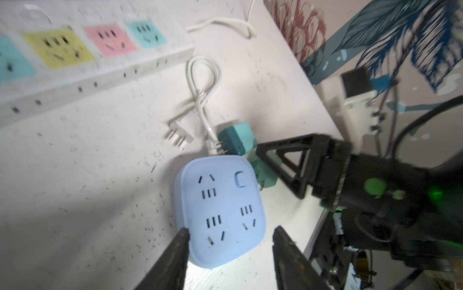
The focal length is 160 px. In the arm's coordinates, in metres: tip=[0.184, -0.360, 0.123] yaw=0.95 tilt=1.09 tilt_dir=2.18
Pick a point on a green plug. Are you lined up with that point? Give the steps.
Green plug: at (266, 176)
Where the gripper would land if lowered straight down: (176, 239)
Error right in the image ≈ 0.101 m
Error up in the image ≈ 0.070 m
Image right, in the arm's axes = (cos(yaw), sin(yaw)) = (cos(0.95), sin(0.95)) = (0.582, 0.813)
Image up, in the arm's axes = (-sin(yaw), cos(yaw)) = (-0.813, 0.582)
Move = error right × image right + error up × image up = 0.101 × (0.582, 0.813) + 0.070 × (-0.813, 0.582) = (0.002, 0.123) m
Goal = tip + move = (0.184, -0.360) + (0.002, 0.123) = (0.186, -0.237) m
Length of the move = √(0.002² + 0.123²) = 0.123 m
Lined up (within 0.02 m)? 0.123 ≥ 0.02, so no
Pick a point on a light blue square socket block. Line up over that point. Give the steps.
Light blue square socket block: at (220, 213)
Where the gripper would land if lowered straight down: (176, 239)
Error right in the image ≈ 0.031 m
Error up in the image ≈ 0.021 m
Image right, in the arm's axes = (cos(yaw), sin(yaw)) = (cos(0.95), sin(0.95)) = (0.582, 0.813)
Image up, in the arm's axes = (-sin(yaw), cos(yaw)) = (-0.813, 0.582)
Move = error right × image right + error up × image up = 0.031 × (0.582, 0.813) + 0.021 × (-0.813, 0.582) = (0.001, 0.037) m
Goal = tip + move = (0.184, -0.360) + (0.001, 0.037) = (0.185, -0.323) m
Length of the move = √(0.001² + 0.037²) = 0.037 m
Lined up to begin with (within 0.02 m)? 0.037 ≥ 0.02, so no
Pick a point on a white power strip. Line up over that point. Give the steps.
White power strip: at (75, 50)
Where the gripper would land if lowered straight down: (176, 239)
Error right in the image ≈ -0.125 m
Error up in the image ≈ 0.135 m
Image right, in the arm's axes = (cos(yaw), sin(yaw)) = (cos(0.95), sin(0.95)) = (0.582, 0.813)
Image up, in the arm's axes = (-sin(yaw), cos(yaw)) = (-0.813, 0.582)
Move = error right × image right + error up × image up = -0.125 × (0.582, 0.813) + 0.135 × (-0.813, 0.582) = (-0.183, -0.023) m
Goal = tip + move = (0.184, -0.360) + (-0.183, -0.023) = (0.001, -0.383) m
Length of the move = √((-0.183)² + (-0.023)²) = 0.184 m
Lined up to begin with (within 0.02 m)? 0.184 ≥ 0.02, so no
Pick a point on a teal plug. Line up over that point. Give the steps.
Teal plug: at (238, 138)
Where the gripper would land if lowered straight down: (176, 239)
Error right in the image ≈ 0.055 m
Error up in the image ≈ 0.111 m
Image right, in the arm's axes = (cos(yaw), sin(yaw)) = (cos(0.95), sin(0.95)) = (0.582, 0.813)
Image up, in the arm's axes = (-sin(yaw), cos(yaw)) = (-0.813, 0.582)
Move = error right × image right + error up × image up = 0.055 × (0.582, 0.813) + 0.111 × (-0.813, 0.582) = (-0.058, 0.109) m
Goal = tip + move = (0.184, -0.360) + (-0.058, 0.109) = (0.126, -0.251) m
Length of the move = √((-0.058)² + 0.109²) = 0.123 m
Lined up to begin with (within 0.02 m)? 0.123 ≥ 0.02, so no
